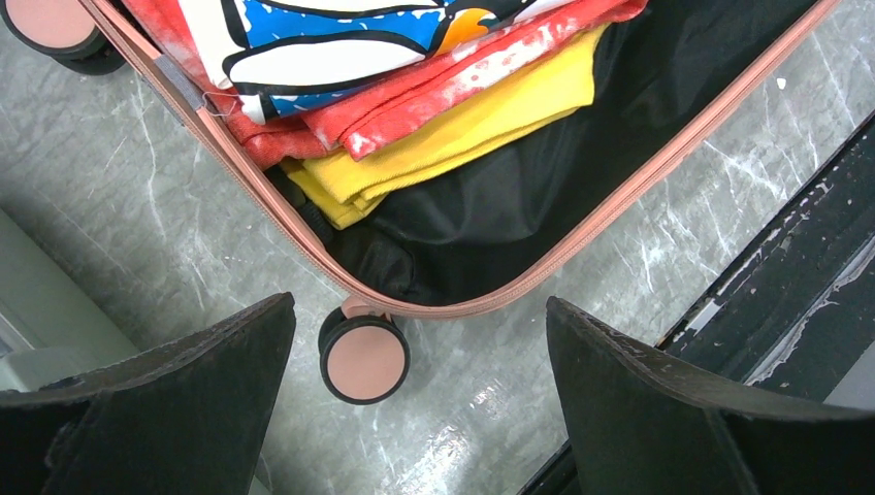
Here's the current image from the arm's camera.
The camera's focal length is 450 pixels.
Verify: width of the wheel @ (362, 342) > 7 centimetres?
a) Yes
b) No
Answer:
b) No
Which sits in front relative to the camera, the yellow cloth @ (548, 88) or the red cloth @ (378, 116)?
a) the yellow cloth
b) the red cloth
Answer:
b) the red cloth
